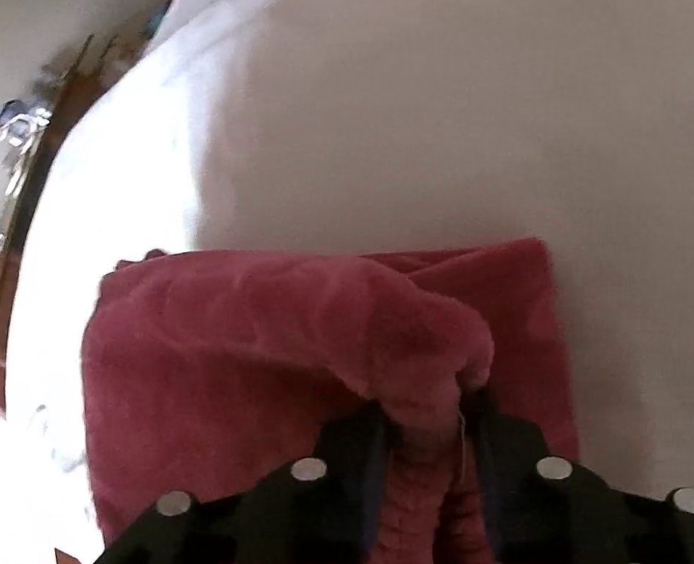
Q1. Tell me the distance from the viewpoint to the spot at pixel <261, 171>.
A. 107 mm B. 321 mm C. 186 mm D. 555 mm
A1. B.

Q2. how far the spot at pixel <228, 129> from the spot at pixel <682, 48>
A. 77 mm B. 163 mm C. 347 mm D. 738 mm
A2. C.

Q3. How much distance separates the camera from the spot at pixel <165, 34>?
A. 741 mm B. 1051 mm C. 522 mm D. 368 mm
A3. B.

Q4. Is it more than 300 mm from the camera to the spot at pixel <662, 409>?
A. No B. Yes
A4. A.

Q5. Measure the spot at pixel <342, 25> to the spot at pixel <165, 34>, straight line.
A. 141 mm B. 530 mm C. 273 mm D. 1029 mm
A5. D.

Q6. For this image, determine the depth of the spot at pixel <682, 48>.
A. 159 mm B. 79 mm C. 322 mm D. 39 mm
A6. A.

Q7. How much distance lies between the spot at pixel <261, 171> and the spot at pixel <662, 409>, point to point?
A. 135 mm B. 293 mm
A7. B.

